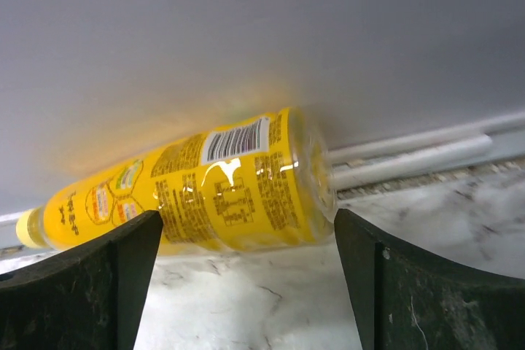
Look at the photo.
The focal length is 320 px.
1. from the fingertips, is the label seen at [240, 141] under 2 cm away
No
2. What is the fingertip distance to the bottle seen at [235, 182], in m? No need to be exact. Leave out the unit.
0.03
